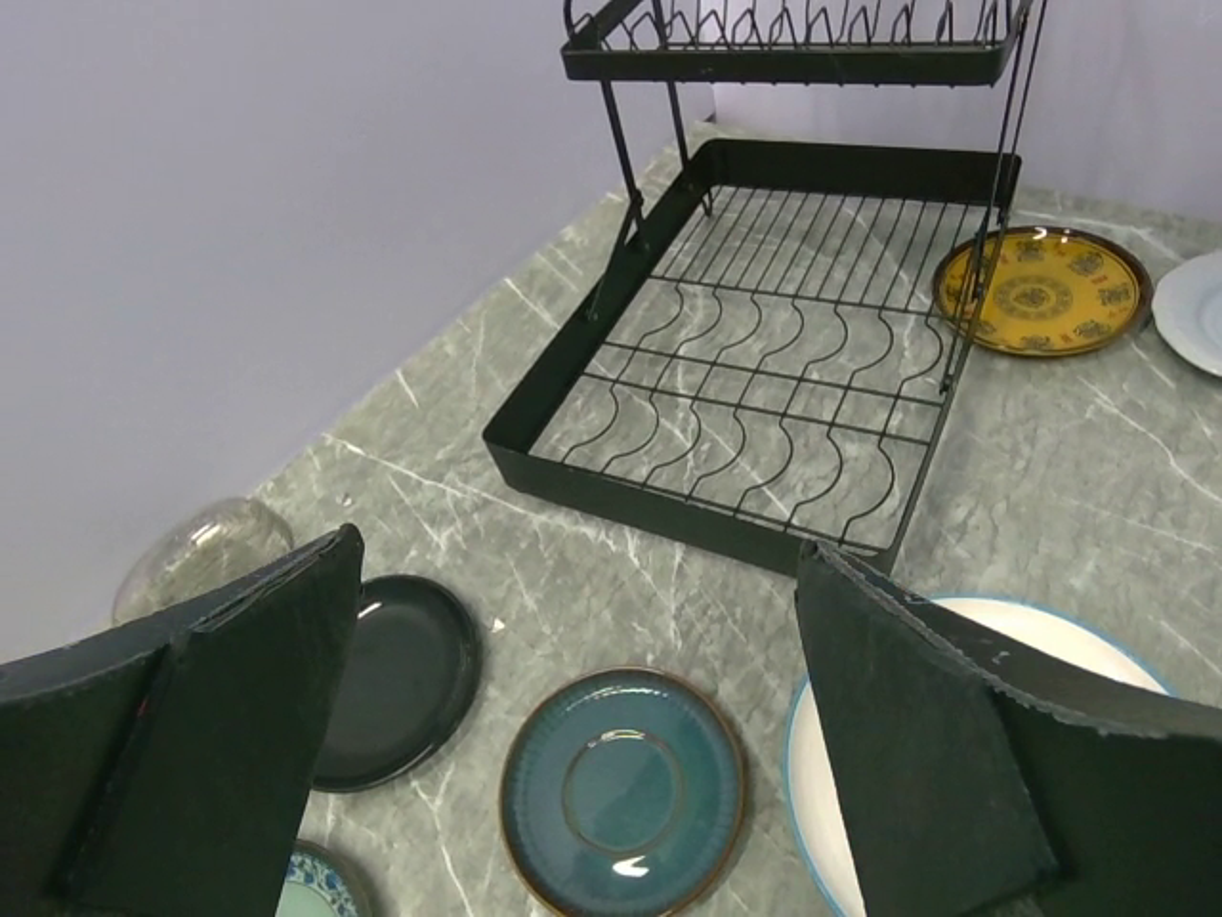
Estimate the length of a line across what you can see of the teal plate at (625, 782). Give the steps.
Real size ≈ 14.0 cm
Opposite edges: (501, 792), (745, 792)
Apparent size = 745 − 501 = 244 px
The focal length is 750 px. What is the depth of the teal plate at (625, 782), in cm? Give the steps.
Distance = focal length × real size / apparent size = 750 × 14.0 / 244 = 43.0 cm
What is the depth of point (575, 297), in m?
0.72
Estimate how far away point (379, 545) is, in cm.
58.7
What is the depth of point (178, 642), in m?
0.09
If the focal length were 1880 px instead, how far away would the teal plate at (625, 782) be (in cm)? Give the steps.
Distance = focal length × real size / apparent size = 1880 × 14.0 / 244 = 107.9 cm
